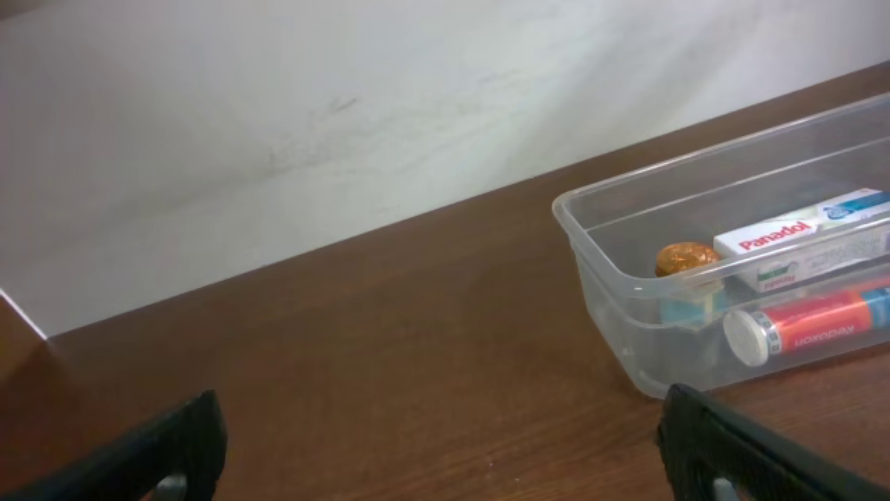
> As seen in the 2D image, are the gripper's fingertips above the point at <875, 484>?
Yes
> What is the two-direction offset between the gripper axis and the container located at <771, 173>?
Right 25.3 centimetres / down 2.6 centimetres
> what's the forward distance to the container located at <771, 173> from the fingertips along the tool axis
27.0 centimetres
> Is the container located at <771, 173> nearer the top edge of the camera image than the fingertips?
Yes
